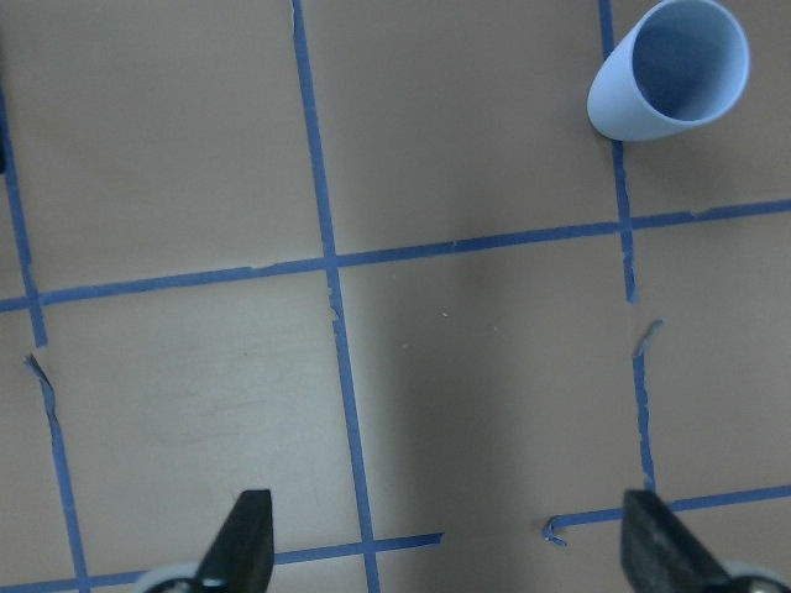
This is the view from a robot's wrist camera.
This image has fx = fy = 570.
**Question:** Work out how far left or right the cup located at (676, 73) is from the claw. [millimetres] A rough figure will do. Don't use digits.
**Answer:** one hundred eighty-eight millimetres right

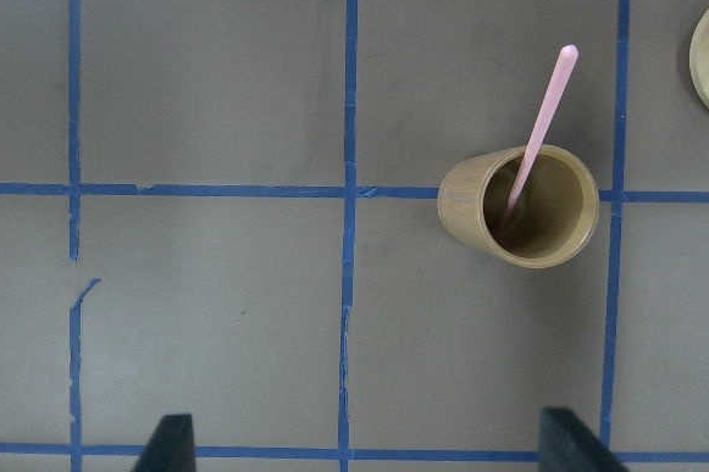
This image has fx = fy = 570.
**Question:** Work out how far left or right the cup located at (550, 227) is from the claw. [millimetres] A rough figure will do. Don't use digits.
**Answer:** one hundred sixty-one millimetres right

